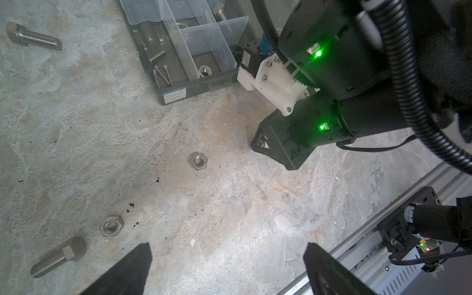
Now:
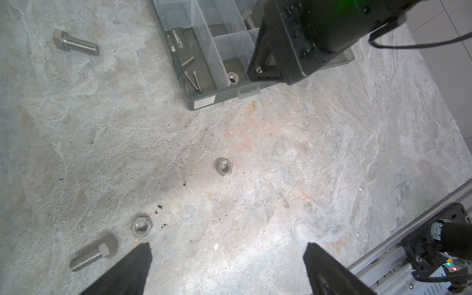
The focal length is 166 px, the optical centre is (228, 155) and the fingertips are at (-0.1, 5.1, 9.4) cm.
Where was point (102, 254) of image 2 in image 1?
[66, 257]
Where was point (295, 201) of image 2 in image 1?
[273, 192]
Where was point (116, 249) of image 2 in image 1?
[84, 251]
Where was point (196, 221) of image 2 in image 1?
[171, 218]
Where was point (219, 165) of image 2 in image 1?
[193, 160]
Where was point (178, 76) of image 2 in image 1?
[145, 70]
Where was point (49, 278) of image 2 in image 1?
[8, 287]
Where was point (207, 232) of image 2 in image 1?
[183, 228]
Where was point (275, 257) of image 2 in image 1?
[254, 249]
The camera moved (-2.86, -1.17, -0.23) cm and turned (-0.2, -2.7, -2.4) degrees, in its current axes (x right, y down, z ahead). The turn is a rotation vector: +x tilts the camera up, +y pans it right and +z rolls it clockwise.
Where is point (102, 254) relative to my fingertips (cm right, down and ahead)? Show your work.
In image 1: (66, 257)
Lens distortion: small
Corrected for the turn = (66, 257) rotated by (0.2, 2.7, 2.4) degrees = (77, 245)
Shift in x = 77 - 102 = -25 px
Pixels from centre = 77 - 228 = -151 px
Depth = (focal length × move right - pixels from centre × move ahead) / shift = (166 × (-2.86) - (-151) × (-0.23)) / (-25) = (-474.76 - 34.73) / (-25) = -509.49 / (-25) = 20.4 cm
Right of the camera ≈ -15.6 cm
Down from the camera ≈ 11.3 cm
Offset = (right, down, depth) - fingertips = (-15.6, 11.3, 20.4) - (-0.1, 5.1, 9.4) = (-15.5, 6.2, 11.0) cm
Between the fingers? no
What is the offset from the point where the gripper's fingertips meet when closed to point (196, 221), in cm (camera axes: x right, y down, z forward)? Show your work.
In image 1: (171, 218)
Lens distortion: small
Corrected for the turn = (171, 218) rotated by (0.2, 2.7, 2.4) degrees = (177, 214)
Shift in x = 177 - 196 = -19 px
Pixels from centre = 177 - 228 = -51 px
Depth = (focal length × move right - pixels from centre × move ahead) / shift = (166 × (-2.86) - (-51) × (-0.23)) / (-19) = (-474.76 - 11.73) / (-19) = -486.49 / (-19) = 25.6 cm
Right of the camera ≈ -4.9 cm
Down from the camera ≈ 9.4 cm
Offset = (right, down, depth) - fingertips = (-4.9, 9.4, 25.6) - (-0.1, 5.1, 9.4) = (-4.8, 4.3, 16.2) cm
Between the fingers? no
